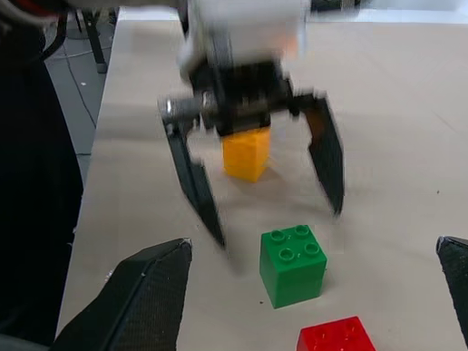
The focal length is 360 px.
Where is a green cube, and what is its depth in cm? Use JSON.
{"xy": [292, 259], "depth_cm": 19.3}
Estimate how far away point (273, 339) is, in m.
0.19
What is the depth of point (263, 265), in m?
0.21
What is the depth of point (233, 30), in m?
0.14
